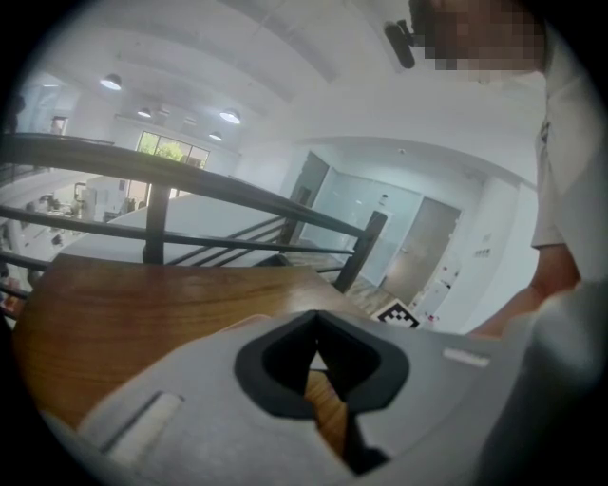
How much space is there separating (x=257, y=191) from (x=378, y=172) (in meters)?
4.025

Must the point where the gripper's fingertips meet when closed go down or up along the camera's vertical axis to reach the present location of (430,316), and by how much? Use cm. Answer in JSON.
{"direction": "down", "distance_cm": 97.8}

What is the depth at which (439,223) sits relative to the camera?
262.7 cm

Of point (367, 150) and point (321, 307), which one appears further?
point (367, 150)

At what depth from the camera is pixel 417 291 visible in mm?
2819

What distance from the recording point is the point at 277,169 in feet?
11.546

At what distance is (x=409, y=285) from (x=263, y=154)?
18.638 ft

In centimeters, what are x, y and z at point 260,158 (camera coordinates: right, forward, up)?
(-163.6, 423.5, 268.9)

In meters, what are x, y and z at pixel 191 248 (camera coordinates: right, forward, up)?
(-1.575, 1.579, -0.111)

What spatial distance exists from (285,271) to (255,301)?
24.6 centimetres

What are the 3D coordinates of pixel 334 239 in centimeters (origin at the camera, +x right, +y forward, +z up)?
(70.5, 403.0, 0.6)

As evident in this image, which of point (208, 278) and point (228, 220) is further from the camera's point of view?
point (228, 220)

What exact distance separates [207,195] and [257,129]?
5.694 metres

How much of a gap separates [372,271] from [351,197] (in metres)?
2.190

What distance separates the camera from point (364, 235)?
4.721 feet

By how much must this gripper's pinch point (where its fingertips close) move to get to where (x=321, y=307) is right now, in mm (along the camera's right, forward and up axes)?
(33, 375, -189)

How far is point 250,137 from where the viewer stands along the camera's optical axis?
4632mm

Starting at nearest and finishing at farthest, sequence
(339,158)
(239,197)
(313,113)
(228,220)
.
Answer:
(239,197) < (228,220) < (313,113) < (339,158)

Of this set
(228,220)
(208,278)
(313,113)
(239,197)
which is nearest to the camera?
(208,278)

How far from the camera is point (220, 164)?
18.498ft

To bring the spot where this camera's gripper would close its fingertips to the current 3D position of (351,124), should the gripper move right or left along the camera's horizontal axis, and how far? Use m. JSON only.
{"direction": "right", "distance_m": 0.618}

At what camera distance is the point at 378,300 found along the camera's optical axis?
8.796 feet

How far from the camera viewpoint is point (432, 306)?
1.957m

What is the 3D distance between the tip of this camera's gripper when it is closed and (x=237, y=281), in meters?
0.405

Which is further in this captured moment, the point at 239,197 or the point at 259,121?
the point at 259,121

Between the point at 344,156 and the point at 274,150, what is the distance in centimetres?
217.2

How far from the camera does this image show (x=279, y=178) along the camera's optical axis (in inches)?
134.22
